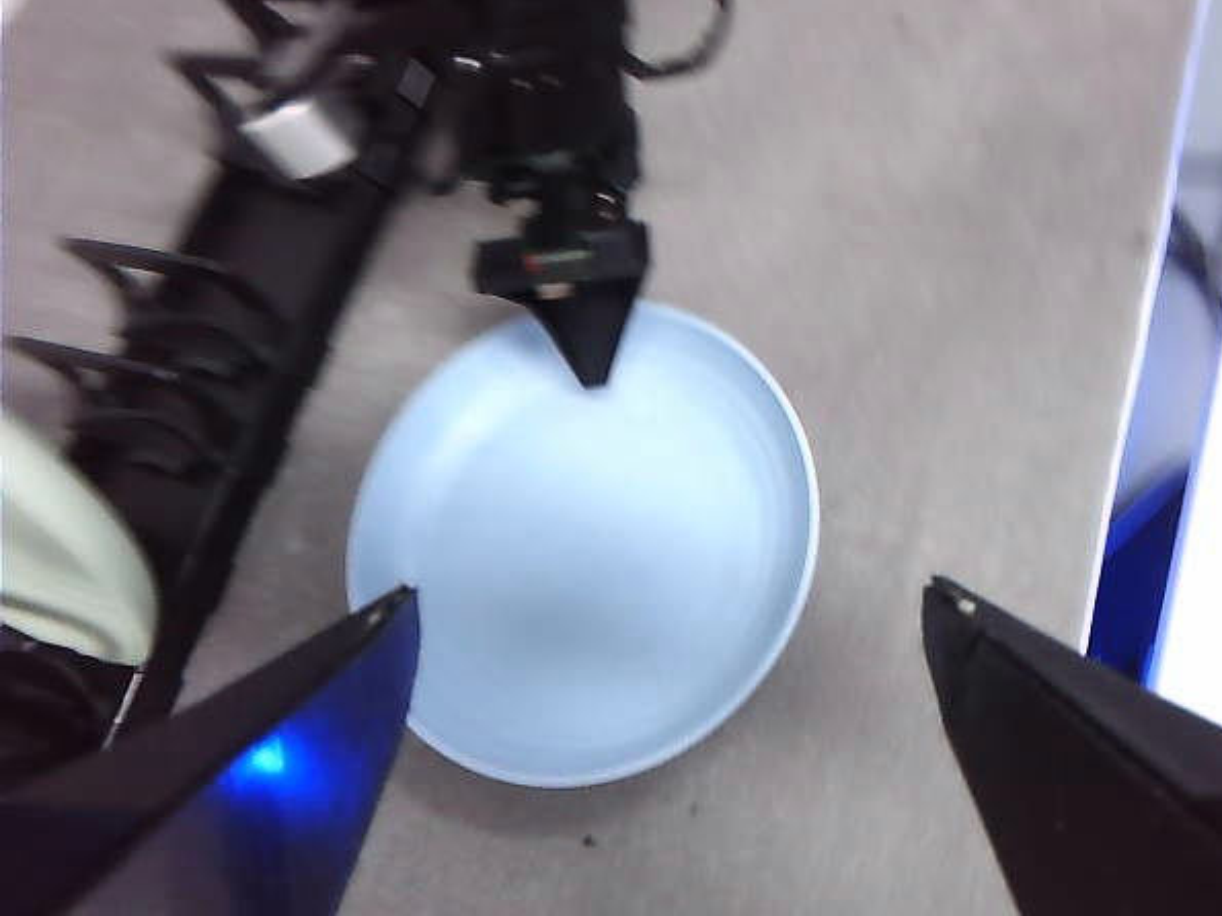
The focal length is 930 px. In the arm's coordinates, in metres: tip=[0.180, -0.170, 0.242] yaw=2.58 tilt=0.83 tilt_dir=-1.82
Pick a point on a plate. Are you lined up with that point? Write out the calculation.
Plate: pixel (604, 547)
Where the gripper would land, going straight down: (882, 754)
Error right in the image ≈ -0.105 m
Error up in the image ≈ 0.084 m
Image right, in the arm's axes = (cos(yaw), sin(yaw)) = (cos(2.58), sin(2.58)) = (-0.846, 0.533)
Image up, in the arm's axes = (-sin(yaw), cos(yaw)) = (-0.533, -0.846)
Move = error right × image right + error up × image up = -0.105 × (-0.846, 0.533) + 0.084 × (-0.533, -0.846) = (0.044, -0.127) m
Goal = tip + move = (0.180, -0.170) + (0.044, -0.127) = (0.224, -0.297) m
Length of the move = √(0.044² + (-0.127)²) = 0.134 m
Lined up (within 0.02 m)? 0.134 ≥ 0.02, so no
